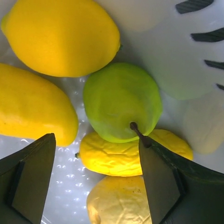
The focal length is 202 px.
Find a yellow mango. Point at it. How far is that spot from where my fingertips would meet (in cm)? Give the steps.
Where the fingertips would meet: pixel (95, 137), depth ≈ 14.9 cm
Yellow mango: pixel (9, 101), depth ≈ 16.2 cm
Ahead = object depth - fingertip depth = 16.2 - 14.9 = 1.3 cm
Right of the fingertips ≈ -7.0 cm
Down from the fingertips ≈ -2.8 cm
Total distance = √(ahead² + right² + down²) = √(1.3² + (-7.0)² + (-2.8)²) = 7.7 cm
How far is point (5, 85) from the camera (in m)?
0.161
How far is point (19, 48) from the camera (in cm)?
14.5
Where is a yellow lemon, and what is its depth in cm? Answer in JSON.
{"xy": [60, 35], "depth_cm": 13.4}
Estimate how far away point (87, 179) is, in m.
0.261
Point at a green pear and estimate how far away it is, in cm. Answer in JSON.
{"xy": [121, 101], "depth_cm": 14.2}
